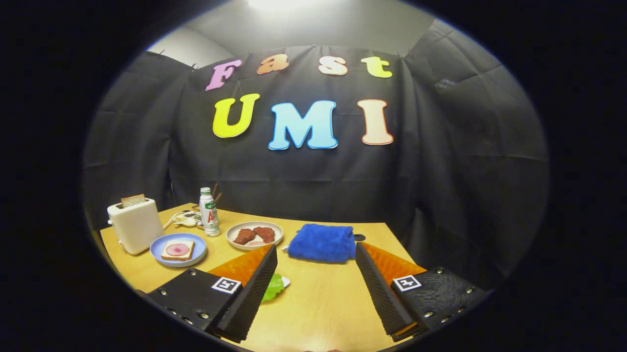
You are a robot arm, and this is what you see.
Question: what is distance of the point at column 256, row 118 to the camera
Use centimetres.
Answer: 60.5 centimetres or so.

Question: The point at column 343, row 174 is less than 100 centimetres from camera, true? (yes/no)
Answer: Yes

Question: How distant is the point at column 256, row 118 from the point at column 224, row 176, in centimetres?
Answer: That's roughly 34.0 centimetres.

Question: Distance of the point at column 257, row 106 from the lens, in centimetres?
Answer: 59.0 centimetres, roughly.

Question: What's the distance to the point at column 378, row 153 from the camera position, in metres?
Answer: The depth is 0.573 metres.

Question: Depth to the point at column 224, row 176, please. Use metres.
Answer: I'd say 0.665 metres.

